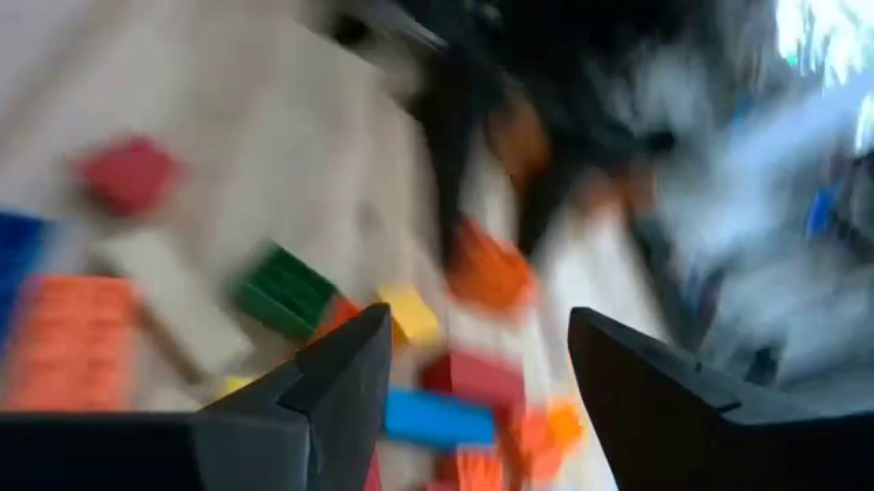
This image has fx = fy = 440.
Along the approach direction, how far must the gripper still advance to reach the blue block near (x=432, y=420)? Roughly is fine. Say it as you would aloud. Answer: Ten centimetres
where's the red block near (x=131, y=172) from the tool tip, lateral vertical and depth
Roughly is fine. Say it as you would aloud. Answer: Left sixteen centimetres, then up two centimetres, then forward eleven centimetres
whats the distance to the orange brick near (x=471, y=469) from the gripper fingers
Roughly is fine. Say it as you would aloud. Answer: Sixteen centimetres
